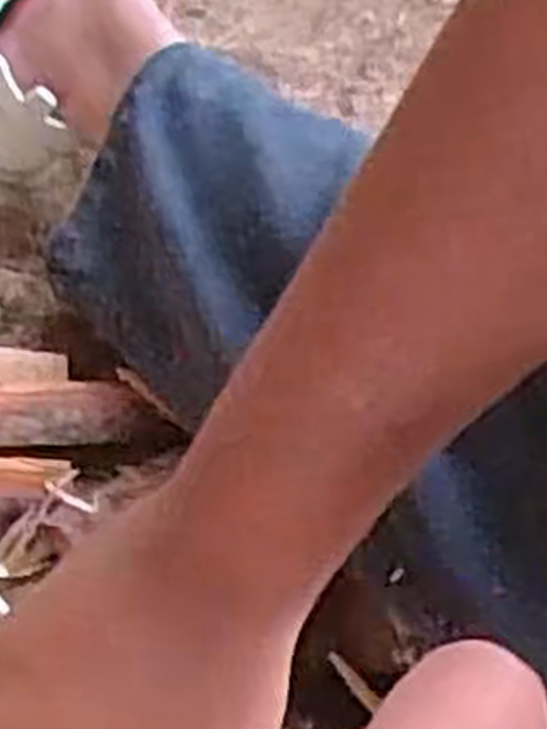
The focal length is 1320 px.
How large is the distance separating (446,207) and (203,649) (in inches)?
4.85

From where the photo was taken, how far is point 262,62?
0.916 metres

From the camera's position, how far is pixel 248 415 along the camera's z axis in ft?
1.092

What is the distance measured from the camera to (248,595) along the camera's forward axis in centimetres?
33.4

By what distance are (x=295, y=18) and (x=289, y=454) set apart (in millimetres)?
665

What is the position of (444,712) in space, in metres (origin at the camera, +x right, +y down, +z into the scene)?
(0.027, 0.055, 0.207)

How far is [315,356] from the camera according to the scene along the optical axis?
0.331 meters

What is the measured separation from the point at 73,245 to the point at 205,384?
0.111 metres

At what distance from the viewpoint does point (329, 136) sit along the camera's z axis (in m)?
0.657

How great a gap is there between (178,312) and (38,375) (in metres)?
0.087

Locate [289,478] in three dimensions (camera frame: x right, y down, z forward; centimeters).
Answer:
(0.4, 2.9, 33.3)

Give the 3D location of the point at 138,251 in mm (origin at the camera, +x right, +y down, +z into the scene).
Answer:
(-67, -55, 662)

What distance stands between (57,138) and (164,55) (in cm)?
8.2

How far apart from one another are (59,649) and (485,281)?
0.145m

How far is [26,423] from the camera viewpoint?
654mm

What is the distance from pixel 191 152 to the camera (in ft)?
2.176

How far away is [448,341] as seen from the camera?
32.8cm

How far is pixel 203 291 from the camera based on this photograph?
2.074 ft
